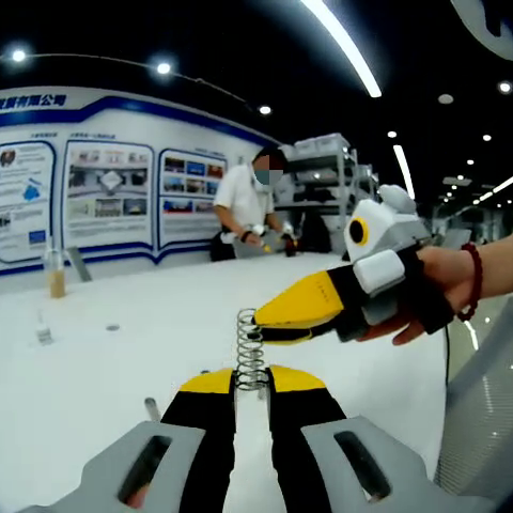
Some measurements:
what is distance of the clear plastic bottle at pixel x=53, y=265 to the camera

The clear plastic bottle at pixel x=53, y=265 has a depth from the camera of 586 millimetres.

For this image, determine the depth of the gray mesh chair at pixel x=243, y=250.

As far as I can tell, the gray mesh chair at pixel x=243, y=250 is 1596 millimetres from the camera.

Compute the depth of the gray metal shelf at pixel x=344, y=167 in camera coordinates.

From where the picture was taken, the gray metal shelf at pixel x=344, y=167 is about 2519 millimetres away.

